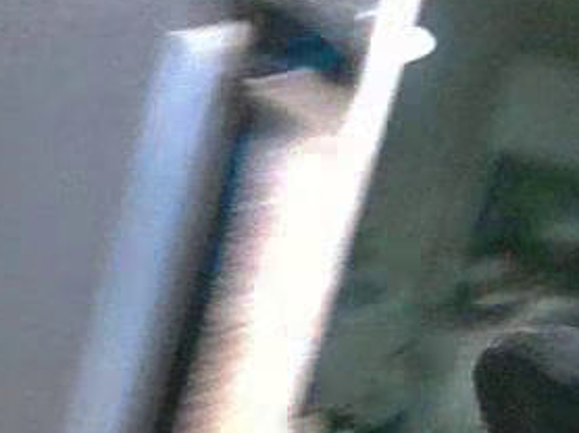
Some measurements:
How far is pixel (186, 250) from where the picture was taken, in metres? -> 0.218 m
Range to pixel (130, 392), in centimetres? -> 21.3 cm
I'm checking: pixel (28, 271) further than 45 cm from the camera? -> no
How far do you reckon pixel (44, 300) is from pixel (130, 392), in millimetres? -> 32 mm
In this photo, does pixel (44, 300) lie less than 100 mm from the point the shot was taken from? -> no
